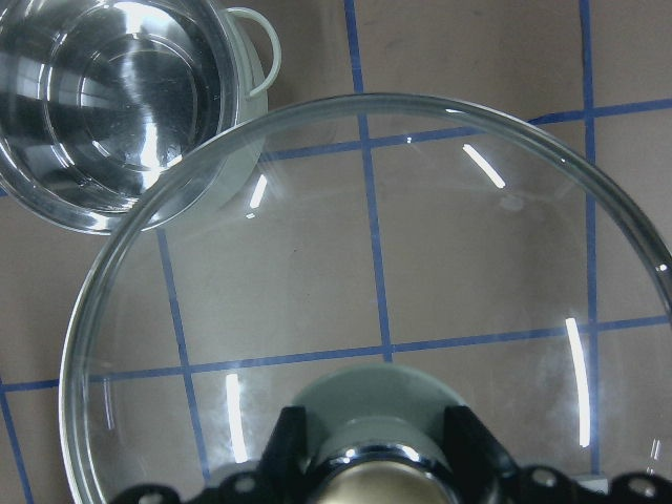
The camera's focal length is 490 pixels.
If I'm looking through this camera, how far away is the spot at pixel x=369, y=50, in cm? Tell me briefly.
Seen from the camera, the spot at pixel x=369, y=50 lies at a depth of 50.7 centimetres.
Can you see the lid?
Yes.
